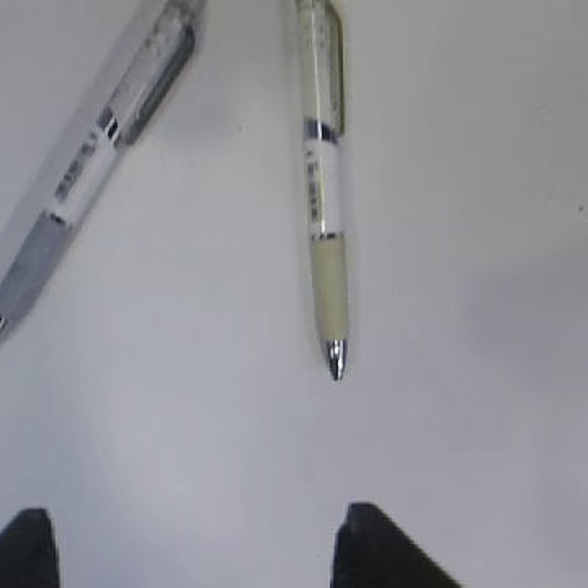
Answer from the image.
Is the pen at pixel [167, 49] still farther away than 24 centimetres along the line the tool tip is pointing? No
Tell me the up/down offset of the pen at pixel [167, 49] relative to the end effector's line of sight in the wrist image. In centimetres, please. Up by 5.6 centimetres
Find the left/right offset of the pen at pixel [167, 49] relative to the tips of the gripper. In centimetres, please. Left by 0.5 centimetres
